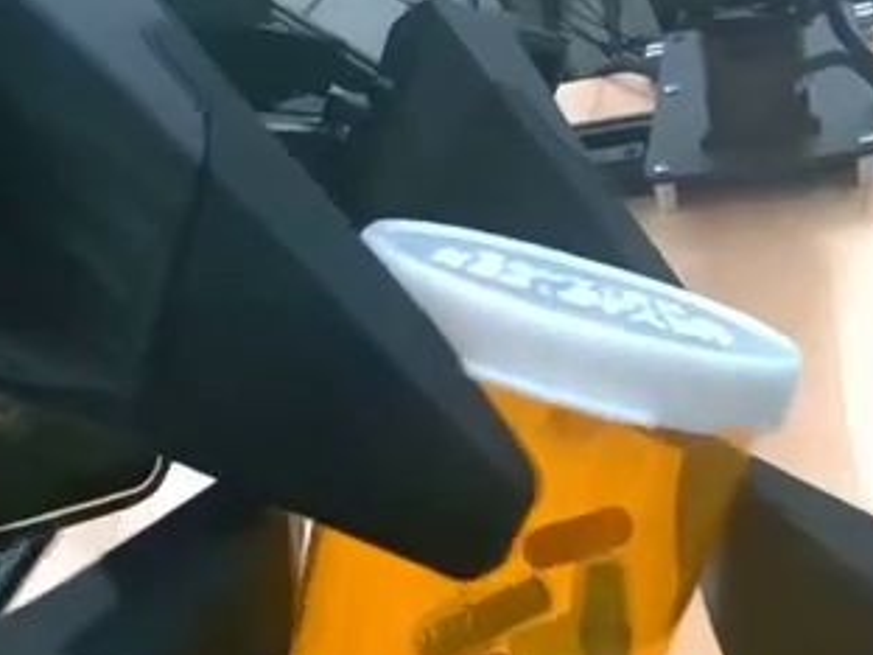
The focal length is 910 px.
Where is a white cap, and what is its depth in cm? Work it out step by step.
Location: (575, 331)
Edges: (402, 283), (792, 395)
Apparent size = sqrt((792 - 402)^2 + (395 - 283)^2) = 406 px
True size ≈ 3.7 cm
Depth = focal length * true size / apparent size = 910 * 3.7 / 406 = 8.3 cm
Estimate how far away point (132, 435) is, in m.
0.09
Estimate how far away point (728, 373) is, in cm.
7.9
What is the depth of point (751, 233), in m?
0.49
